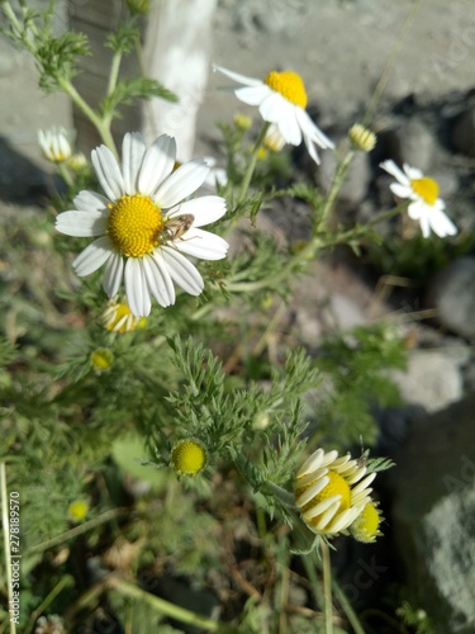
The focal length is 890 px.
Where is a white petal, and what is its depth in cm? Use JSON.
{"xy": [132, 160], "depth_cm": 16.5}
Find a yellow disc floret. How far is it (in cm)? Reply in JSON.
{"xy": [134, 225], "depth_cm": 16.3}
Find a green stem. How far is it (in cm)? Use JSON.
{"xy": [76, 531], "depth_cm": 22.1}
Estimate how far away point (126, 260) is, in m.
0.166
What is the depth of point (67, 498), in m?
0.216
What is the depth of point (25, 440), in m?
0.213
